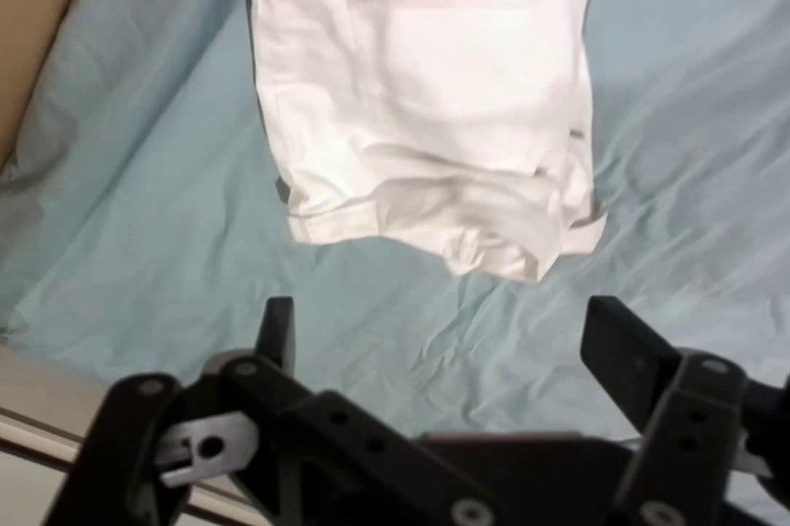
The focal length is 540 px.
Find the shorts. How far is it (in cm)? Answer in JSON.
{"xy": [433, 109], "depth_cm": 37.1}
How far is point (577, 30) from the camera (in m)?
0.36
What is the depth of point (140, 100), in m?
0.44
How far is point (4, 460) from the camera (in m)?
1.07
